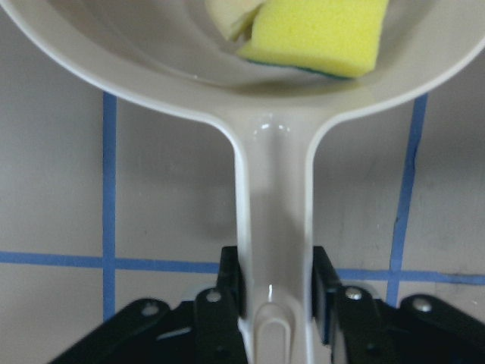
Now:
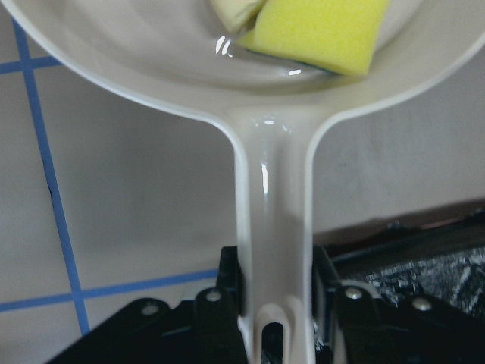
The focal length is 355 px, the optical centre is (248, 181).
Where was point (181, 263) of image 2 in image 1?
out of view
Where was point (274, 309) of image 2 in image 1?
moved
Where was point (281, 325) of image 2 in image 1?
moved
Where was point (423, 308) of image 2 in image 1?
on the gripper
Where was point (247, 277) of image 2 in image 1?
moved
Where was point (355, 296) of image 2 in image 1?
on the gripper
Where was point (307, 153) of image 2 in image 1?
moved
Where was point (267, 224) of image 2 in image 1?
moved
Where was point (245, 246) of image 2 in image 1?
moved
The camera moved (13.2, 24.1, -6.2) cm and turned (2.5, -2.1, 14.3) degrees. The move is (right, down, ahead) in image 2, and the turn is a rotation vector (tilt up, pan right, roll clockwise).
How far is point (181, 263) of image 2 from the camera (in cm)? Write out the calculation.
Same point in image 1: out of view, so can't triangulate
Depth ≈ 36.4 cm
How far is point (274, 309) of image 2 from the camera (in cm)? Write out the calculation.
Same point in image 1: it moved, so can't triangulate
Depth ≈ 14.4 cm
